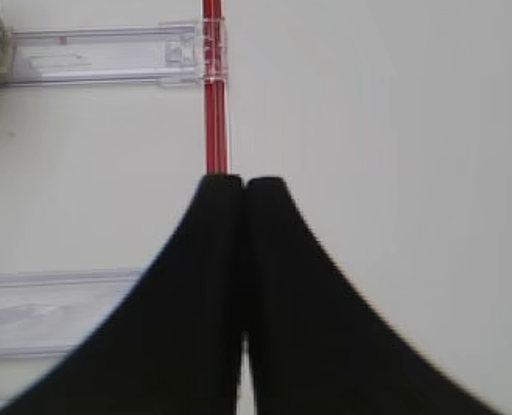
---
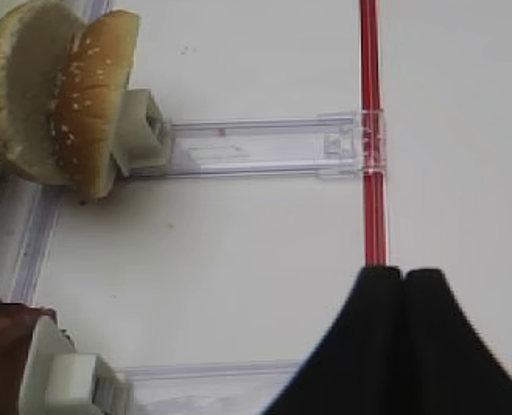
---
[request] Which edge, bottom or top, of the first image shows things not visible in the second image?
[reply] Bottom
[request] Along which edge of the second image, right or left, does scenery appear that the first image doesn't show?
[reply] Left
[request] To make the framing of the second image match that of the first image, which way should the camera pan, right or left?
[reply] Right
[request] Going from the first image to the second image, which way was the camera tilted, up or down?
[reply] Up
